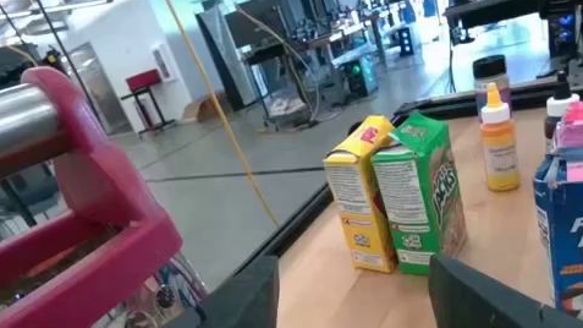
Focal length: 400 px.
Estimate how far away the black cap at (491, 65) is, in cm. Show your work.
Actual size ≈ 4.1 cm
Opposite edges: (474, 70), (504, 62)
Size in pixels = √((504 - 474)² + (70 - 62)²) = 31 px
Distance from the camera = focal length · actual size / size in pixels = 400 · 4.1 / 31 = 52.9 cm
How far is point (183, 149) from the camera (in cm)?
537.0
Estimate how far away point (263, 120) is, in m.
5.670
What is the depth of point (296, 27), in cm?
506.6
